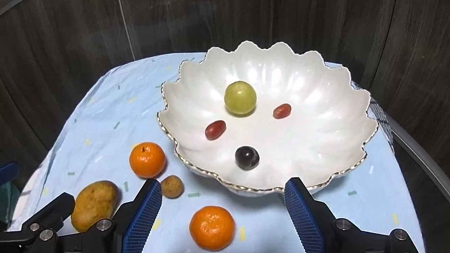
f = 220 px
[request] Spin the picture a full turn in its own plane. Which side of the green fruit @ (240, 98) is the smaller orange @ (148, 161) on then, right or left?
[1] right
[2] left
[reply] 2
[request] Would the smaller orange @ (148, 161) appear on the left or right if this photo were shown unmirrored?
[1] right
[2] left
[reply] 2
